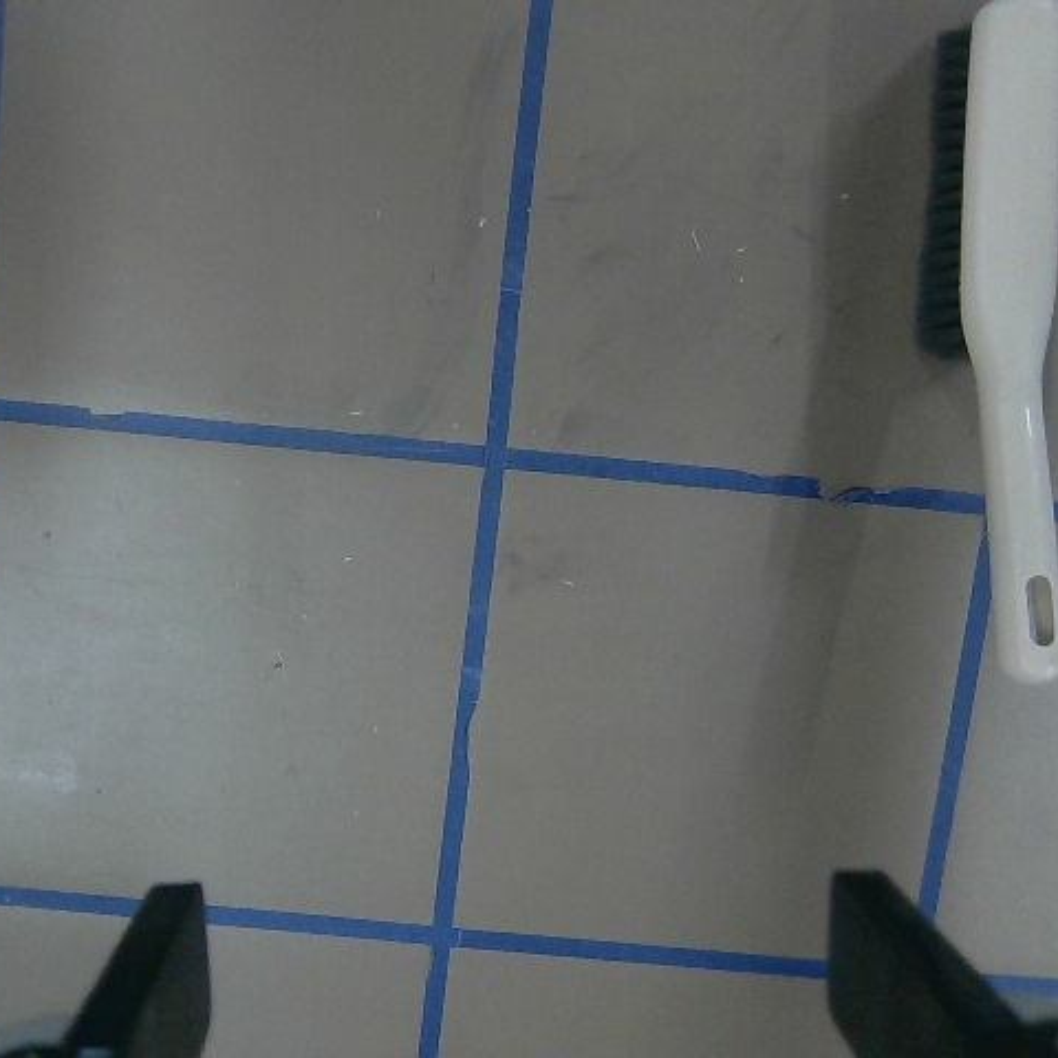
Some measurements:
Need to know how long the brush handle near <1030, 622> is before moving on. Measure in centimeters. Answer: Around 12.2 cm, longest side.
